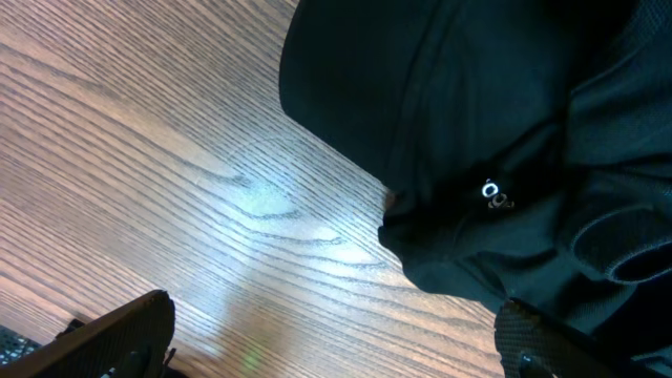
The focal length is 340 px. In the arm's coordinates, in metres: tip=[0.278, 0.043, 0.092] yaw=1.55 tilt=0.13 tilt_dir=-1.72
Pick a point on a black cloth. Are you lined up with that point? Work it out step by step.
Black cloth: pixel (475, 95)
Where the gripper would land: (359, 173)
Error right in the image ≈ 0.050 m
Error up in the image ≈ 0.046 m
Image right, in the arm's axes = (cos(yaw), sin(yaw)) = (cos(1.55), sin(1.55)) = (0.021, 1.000)
Image up, in the arm's axes = (-sin(yaw), cos(yaw)) = (-1.000, 0.021)
Move = error right × image right + error up × image up = 0.050 × (0.021, 1.000) + 0.046 × (-1.000, 0.021) = (-0.045, 0.051) m
New position = tip + move = (0.278, 0.043) + (-0.045, 0.051) = (0.233, 0.094) m
Length of the move = √((-0.045)² + 0.051²) = 0.068 m
Lined up (within 0.02 m)? 0.068 ≥ 0.02, so no
